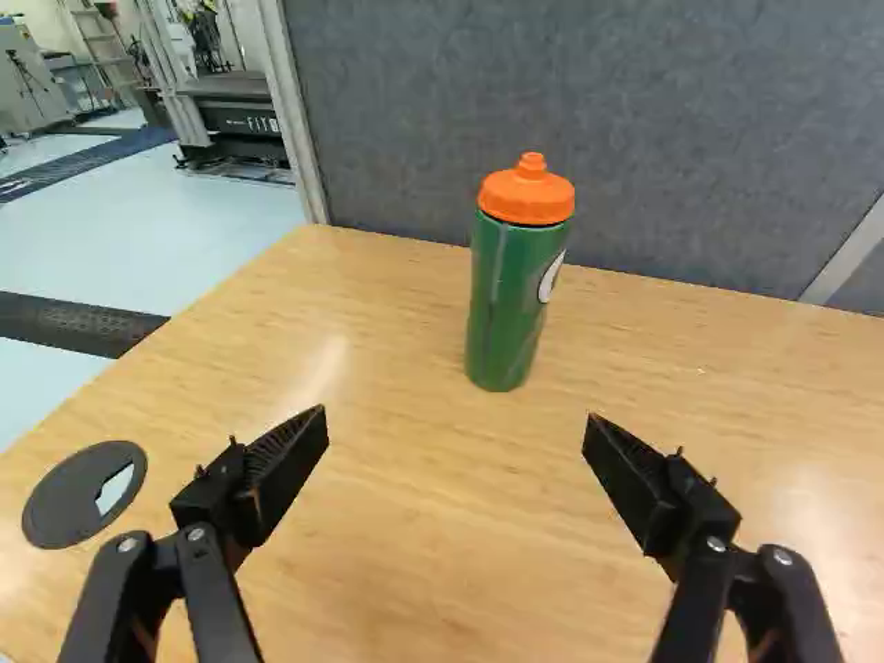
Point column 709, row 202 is 0.115 metres above the work surface.
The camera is 0.283 metres above the work surface.
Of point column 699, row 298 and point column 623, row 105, point column 699, row 298 is lower.
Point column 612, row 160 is 0.152 metres above the work surface.
